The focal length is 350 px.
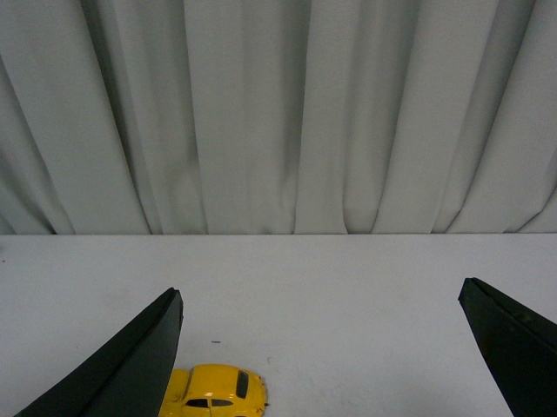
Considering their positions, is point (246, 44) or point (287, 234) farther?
point (287, 234)

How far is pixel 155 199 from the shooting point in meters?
0.537

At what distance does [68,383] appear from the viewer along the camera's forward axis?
0.212 feet

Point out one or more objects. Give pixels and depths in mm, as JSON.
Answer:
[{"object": "white worktop", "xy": [374, 340], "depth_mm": 392}, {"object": "yellow beetle toy", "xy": [215, 392], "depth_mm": 295}]

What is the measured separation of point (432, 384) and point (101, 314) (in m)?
0.392

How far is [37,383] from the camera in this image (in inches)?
13.95

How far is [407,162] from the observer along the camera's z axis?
479 millimetres

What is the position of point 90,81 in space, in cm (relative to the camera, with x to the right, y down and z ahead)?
(-23.4, -16.4, 42.8)

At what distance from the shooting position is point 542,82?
0.412 m

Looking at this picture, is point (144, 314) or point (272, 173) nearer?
point (144, 314)

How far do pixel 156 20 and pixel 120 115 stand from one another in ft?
0.472

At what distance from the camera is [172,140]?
485mm

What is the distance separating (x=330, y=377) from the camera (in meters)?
0.352

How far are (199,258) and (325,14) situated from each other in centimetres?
36.6

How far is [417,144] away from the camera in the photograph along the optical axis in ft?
1.514

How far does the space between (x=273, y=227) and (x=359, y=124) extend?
21.0cm

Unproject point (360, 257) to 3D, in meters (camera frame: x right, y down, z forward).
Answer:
(0.123, 0.068, 0.521)

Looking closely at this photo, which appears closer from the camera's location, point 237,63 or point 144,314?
point 144,314
